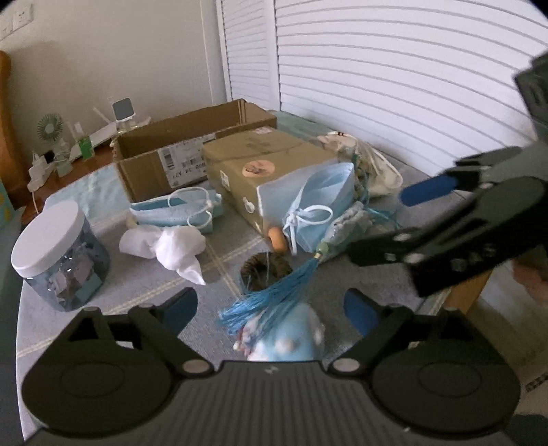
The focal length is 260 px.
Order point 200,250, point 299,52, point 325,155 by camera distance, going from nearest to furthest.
point 200,250
point 325,155
point 299,52

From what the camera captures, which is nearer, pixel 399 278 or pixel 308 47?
pixel 399 278

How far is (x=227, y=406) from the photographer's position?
0.04m

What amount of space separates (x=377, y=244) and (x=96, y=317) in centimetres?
14.3

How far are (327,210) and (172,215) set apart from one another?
0.454 ft

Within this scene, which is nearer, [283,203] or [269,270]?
[269,270]

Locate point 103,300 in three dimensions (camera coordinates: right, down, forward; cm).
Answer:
(-15.9, 6.6, 19.7)

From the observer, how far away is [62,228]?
17.2cm

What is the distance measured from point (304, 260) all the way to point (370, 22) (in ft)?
1.23

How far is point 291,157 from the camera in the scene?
0.770ft

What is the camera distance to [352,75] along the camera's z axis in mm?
367

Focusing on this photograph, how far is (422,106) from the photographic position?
0.29m

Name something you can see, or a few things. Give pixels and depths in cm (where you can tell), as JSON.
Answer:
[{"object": "blue face mask", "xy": [318, 205], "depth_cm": 19.7}, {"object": "pale blue soft toy", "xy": [287, 339]}, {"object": "blue tassel", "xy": [274, 294]}, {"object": "closed tan box", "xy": [267, 171], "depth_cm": 22.0}, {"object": "open cardboard box", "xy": [178, 151], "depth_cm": 28.5}, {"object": "dark hair ring", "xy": [265, 270]}]

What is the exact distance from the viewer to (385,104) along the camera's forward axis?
34.2 centimetres

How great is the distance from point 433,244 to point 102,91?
3.465ft

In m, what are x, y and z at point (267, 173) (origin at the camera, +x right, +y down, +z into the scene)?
(-0.003, -0.049, 0.216)

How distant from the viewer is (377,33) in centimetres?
27.9

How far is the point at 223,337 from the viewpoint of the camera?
0.562 feet
